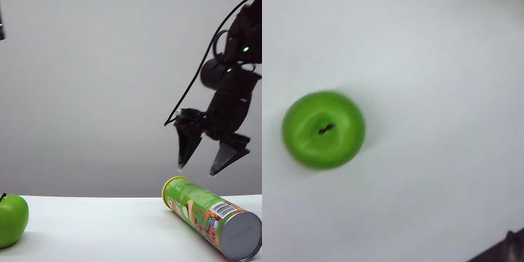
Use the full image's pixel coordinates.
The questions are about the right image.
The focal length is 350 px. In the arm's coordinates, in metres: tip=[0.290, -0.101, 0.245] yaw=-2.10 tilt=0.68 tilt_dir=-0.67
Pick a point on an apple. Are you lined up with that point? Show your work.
Apple: pixel (323, 130)
Spot straight below the gripper: (359, 181)
Offset right in the image ≈ -0.036 m
Offset up in the image ≈ 0.050 m
Image right, in the arm's axes = (cos(yaw), sin(yaw)) = (cos(-2.10), sin(-2.10)) = (-0.505, -0.863)
Image up, in the arm's axes = (-sin(yaw), cos(yaw)) = (0.863, -0.505)
Move = offset right × image right + offset up × image up = -0.036 × (-0.505, -0.863) + 0.050 × (0.863, -0.505) = (0.061, 0.006) m
New position = tip + move = (0.290, -0.101) + (0.061, 0.006) = (0.351, -0.095) m
Distance to move = √(0.061² + 0.006²) = 0.061 m
Lined up (within 0.02 m)? 0.061 ≥ 0.02, so no
